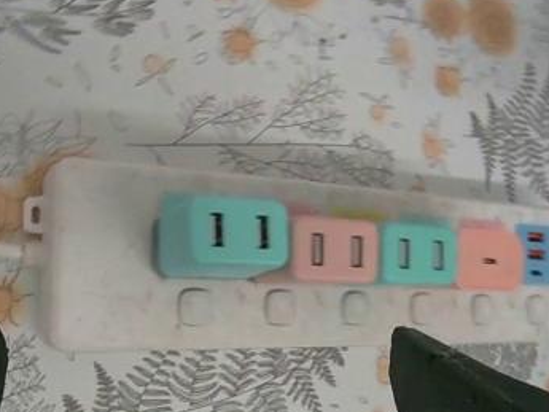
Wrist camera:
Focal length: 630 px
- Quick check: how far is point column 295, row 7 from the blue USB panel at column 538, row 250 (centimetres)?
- Around 19.3 cm.
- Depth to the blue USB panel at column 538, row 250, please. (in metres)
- Around 0.374 m.
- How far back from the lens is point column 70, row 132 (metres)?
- Around 0.274 m.
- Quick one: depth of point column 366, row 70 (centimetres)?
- Around 36.4 cm.
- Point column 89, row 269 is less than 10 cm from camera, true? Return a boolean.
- False
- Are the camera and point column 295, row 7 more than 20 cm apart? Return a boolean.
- True
